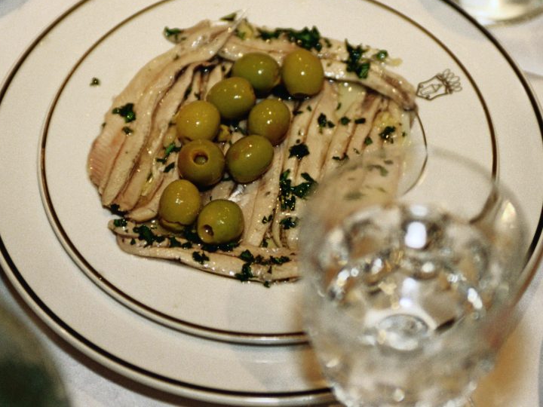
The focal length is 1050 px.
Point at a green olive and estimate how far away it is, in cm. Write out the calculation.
Location: (232, 97)
Edges: (207, 94), (255, 101)
Apparent span = sqrt((255 - 207)^2 + (101 - 94)^2) = 49 px
True span: about 2.1 cm
Distance = focal length * true span / apparent span = 1050 * 2.1 / 49 = 45.0 cm
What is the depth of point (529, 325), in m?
0.414
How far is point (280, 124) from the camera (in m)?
0.455
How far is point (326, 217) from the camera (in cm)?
38.4
